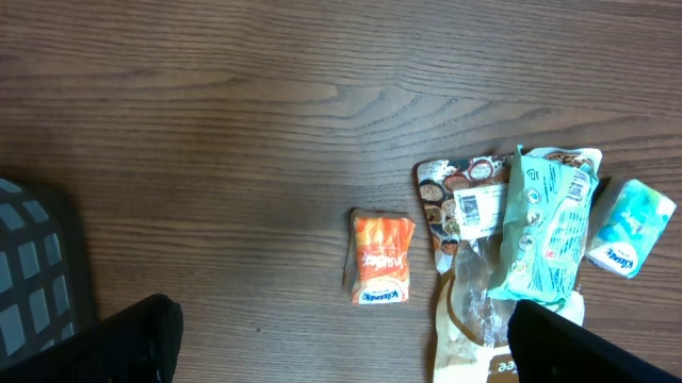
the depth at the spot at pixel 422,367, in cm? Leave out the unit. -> 33
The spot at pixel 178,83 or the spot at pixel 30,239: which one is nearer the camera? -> spot at pixel 30,239
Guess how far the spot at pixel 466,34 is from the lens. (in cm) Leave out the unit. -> 29
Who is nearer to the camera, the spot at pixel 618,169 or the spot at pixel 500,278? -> spot at pixel 500,278
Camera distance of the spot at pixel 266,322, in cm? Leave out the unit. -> 31
